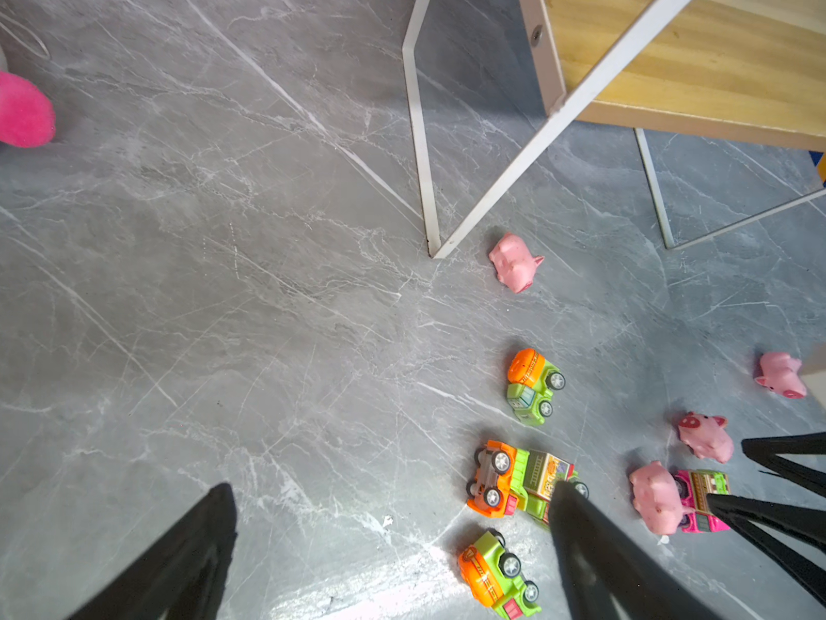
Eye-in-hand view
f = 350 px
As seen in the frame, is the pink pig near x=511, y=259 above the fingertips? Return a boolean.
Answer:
True.
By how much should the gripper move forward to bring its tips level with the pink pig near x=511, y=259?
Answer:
21.1 cm.
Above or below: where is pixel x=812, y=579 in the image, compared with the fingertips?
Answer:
Below.
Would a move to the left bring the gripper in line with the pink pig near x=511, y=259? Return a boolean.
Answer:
False
